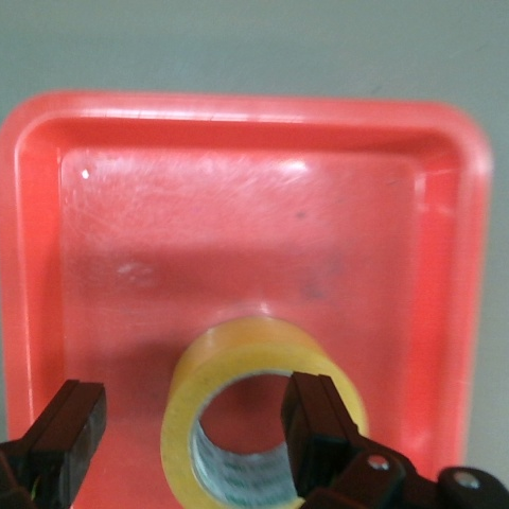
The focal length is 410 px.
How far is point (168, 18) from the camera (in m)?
0.232
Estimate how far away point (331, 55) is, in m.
0.238
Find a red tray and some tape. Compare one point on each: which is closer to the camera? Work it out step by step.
Red tray: pixel (160, 216), depth ≈ 24.4 cm
Tape: pixel (207, 476), depth ≈ 20.7 cm
Comparison: 20.7 < 24.4
Answer: tape
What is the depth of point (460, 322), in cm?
23.3
